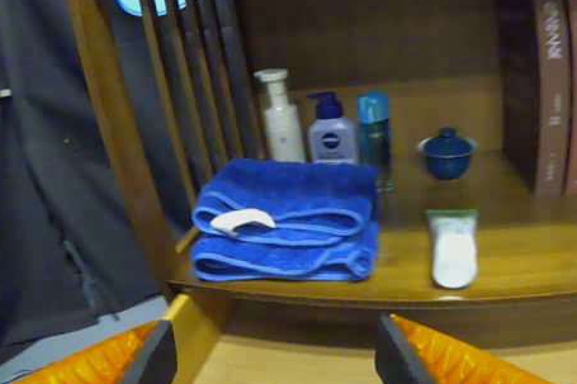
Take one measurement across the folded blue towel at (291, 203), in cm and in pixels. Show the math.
True size ≈ 17.0 cm
Opposite edges: (195, 198), (373, 208)
Apparent size = √((373 - 195)² + (208 - 198)²) = 178 px
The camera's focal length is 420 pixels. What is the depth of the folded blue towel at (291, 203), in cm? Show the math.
Distance = focal length · true size / apparent size = 420 · 17.0 / 178 = 40.1 cm
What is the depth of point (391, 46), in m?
0.558
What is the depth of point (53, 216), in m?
1.176
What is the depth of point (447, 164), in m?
0.480
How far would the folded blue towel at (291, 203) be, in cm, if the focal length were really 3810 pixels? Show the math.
Distance = focal length · true size / apparent size = 3810 · 17.0 / 178 = 363.9 cm
